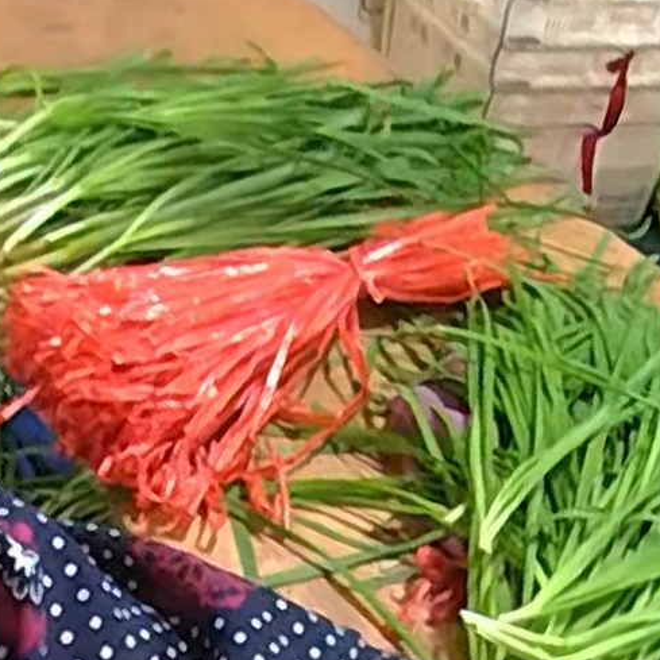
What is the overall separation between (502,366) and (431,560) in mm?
124

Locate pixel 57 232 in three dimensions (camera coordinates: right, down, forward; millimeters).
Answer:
(-173, -62, 660)

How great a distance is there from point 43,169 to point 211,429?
9.45 inches

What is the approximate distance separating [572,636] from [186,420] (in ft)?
0.719

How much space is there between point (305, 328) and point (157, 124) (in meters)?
0.219

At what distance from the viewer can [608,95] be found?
1.848 metres

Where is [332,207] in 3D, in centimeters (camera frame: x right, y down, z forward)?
(0.2, -8.6, 73.6)

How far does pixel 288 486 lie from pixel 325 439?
0.150 feet

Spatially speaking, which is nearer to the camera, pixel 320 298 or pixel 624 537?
pixel 624 537

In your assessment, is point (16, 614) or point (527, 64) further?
point (527, 64)

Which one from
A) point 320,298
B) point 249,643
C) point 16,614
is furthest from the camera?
point 320,298

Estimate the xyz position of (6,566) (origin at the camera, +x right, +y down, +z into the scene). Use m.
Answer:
(-0.069, 0.050, 0.218)

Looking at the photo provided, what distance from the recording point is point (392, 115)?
84.4 cm

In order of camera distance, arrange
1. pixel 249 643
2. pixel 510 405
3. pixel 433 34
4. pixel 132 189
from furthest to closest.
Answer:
pixel 433 34 → pixel 132 189 → pixel 510 405 → pixel 249 643

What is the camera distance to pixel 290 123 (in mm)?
769

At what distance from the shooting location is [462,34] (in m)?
1.839

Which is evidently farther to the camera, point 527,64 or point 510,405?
point 527,64

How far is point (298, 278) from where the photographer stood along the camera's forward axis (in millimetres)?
611

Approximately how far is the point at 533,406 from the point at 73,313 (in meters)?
0.241

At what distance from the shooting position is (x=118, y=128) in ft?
2.406

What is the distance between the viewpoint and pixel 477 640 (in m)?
0.400

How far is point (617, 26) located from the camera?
178.6cm

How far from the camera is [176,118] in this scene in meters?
0.741
